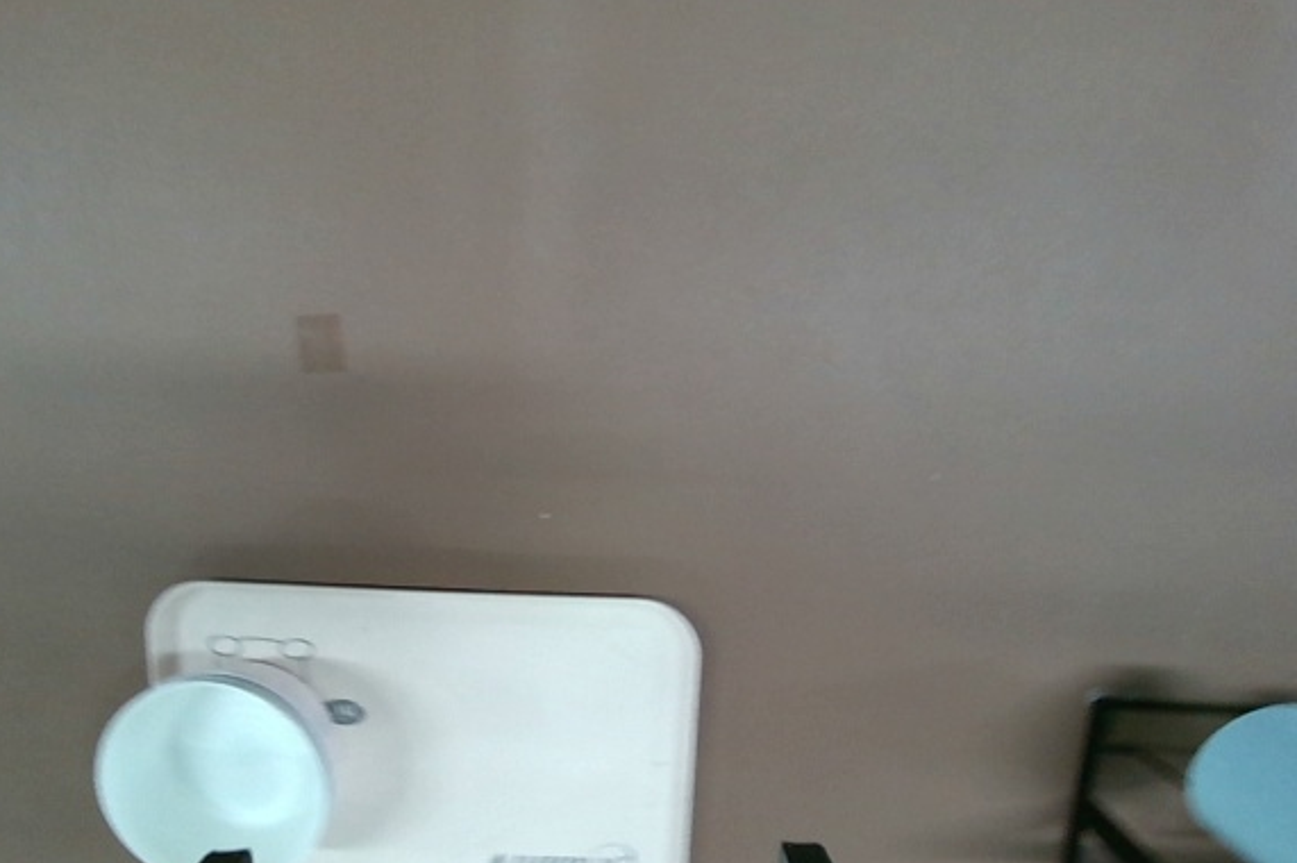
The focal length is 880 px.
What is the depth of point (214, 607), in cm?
49.4
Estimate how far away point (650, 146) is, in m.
0.434
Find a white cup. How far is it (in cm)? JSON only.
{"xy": [214, 759], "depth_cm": 49.8}
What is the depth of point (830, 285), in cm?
44.6
